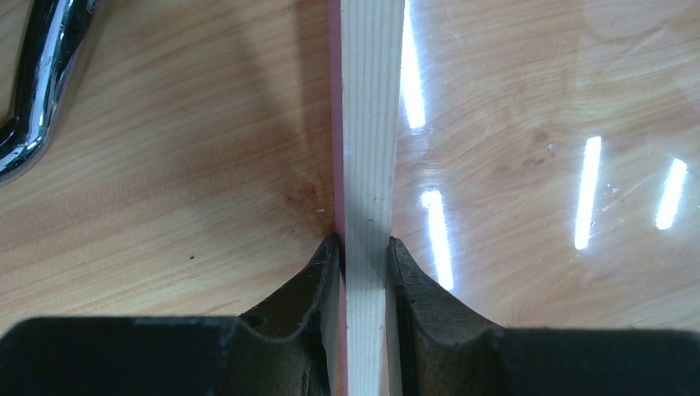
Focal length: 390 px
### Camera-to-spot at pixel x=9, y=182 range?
Depth: 10.4 centimetres.

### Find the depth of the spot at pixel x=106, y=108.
Looks like 10.8 centimetres.

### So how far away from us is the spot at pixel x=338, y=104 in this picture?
I'd estimate 11.2 centimetres.

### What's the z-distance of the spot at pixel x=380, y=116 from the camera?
Close to 11.1 centimetres.

